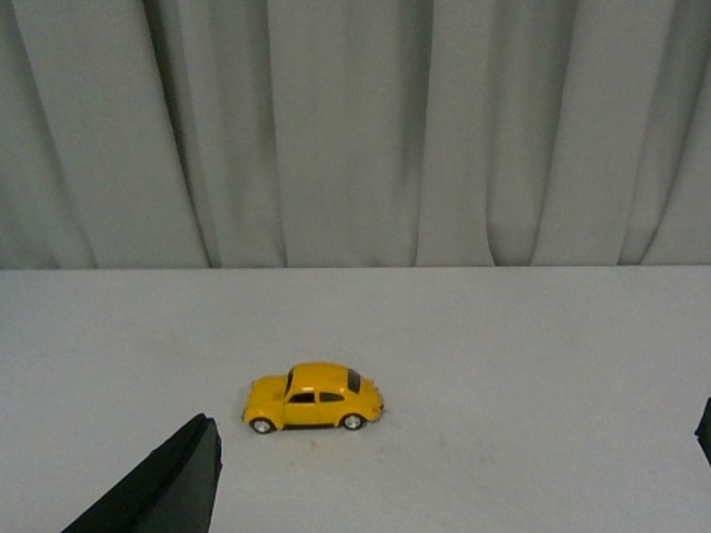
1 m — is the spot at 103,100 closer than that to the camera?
Yep

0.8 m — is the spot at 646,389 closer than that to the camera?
Yep

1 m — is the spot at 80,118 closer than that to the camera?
Yep

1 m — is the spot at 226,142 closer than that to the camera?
Yep

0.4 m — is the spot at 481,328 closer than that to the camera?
Nope

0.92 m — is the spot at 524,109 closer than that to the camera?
Yep

